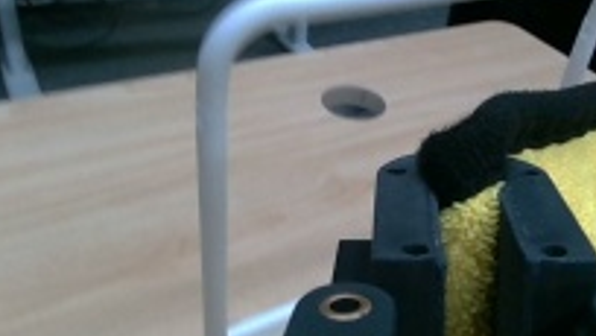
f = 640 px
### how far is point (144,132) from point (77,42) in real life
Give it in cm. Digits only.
153.3

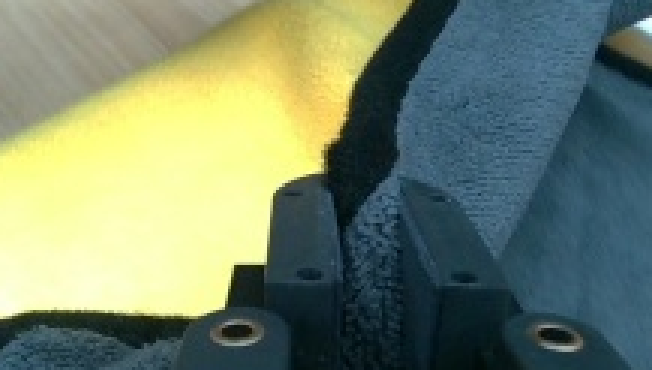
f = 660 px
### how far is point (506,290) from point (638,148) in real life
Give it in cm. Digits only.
18.0

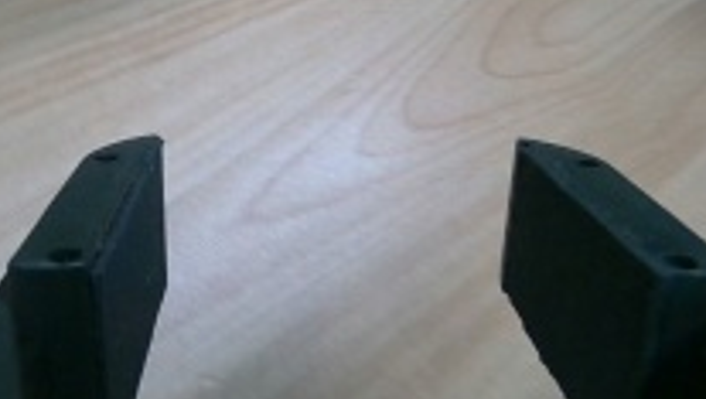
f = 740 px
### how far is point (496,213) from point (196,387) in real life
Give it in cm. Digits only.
7.3

